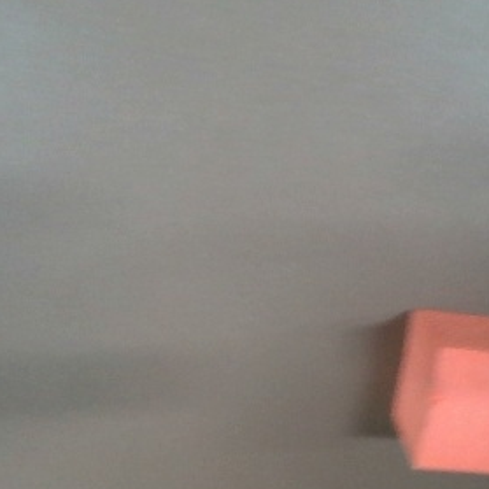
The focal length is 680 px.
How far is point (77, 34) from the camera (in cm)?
31.5
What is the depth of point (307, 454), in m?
0.38
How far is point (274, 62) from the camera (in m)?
0.32
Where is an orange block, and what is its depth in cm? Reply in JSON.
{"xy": [481, 377], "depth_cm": 30.9}
